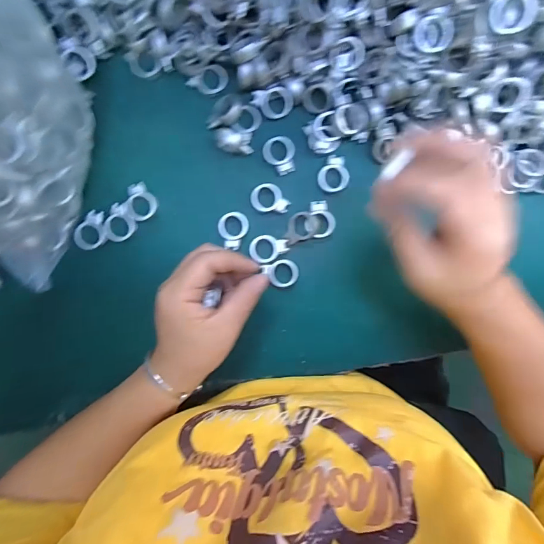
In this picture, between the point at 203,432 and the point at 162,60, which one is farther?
the point at 162,60

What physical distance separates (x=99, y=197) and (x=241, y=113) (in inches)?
6.00

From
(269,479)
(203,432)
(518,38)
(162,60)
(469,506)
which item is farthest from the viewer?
(162,60)

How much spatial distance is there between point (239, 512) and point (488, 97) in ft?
1.15

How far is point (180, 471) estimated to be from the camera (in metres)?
0.23

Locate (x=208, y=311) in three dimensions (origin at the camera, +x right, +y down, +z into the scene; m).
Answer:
(-0.047, 0.029, 0.268)

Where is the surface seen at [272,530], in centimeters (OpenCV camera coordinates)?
(0.0, 13.4, 18.8)

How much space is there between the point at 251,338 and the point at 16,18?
294 mm

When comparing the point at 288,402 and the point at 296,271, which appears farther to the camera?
the point at 296,271

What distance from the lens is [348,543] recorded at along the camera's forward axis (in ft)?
0.62

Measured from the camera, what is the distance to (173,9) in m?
0.29

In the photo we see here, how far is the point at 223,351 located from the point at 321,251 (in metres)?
0.13

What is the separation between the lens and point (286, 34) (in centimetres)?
29.6

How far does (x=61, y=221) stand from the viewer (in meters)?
0.32

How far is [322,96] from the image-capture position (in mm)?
331

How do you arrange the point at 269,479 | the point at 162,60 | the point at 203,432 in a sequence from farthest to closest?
the point at 162,60 → the point at 203,432 → the point at 269,479

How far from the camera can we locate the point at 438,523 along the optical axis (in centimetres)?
18.5

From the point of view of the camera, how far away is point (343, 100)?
0.31 meters

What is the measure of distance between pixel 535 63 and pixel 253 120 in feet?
0.76

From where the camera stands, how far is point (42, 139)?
251 mm

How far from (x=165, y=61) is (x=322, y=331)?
0.934 ft

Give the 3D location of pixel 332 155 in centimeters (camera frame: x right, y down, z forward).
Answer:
(5.7, -11.0, 33.9)

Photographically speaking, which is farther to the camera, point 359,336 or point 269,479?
point 359,336
